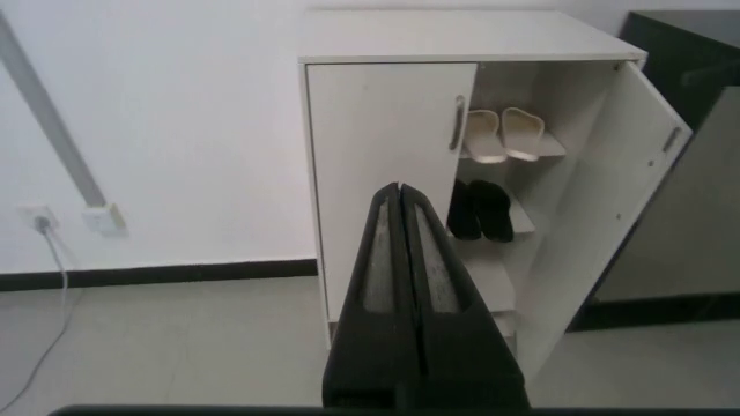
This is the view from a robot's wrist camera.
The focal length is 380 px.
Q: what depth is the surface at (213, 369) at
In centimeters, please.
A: 88.8 centimeters
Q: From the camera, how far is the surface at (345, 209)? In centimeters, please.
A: 62.4 centimeters
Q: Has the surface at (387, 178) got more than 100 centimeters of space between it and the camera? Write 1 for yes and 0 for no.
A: 0
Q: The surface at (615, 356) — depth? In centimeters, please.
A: 95.0 centimeters
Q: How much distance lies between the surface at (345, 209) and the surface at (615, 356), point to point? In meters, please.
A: 0.828 meters
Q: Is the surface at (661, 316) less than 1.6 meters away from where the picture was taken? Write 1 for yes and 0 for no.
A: 1
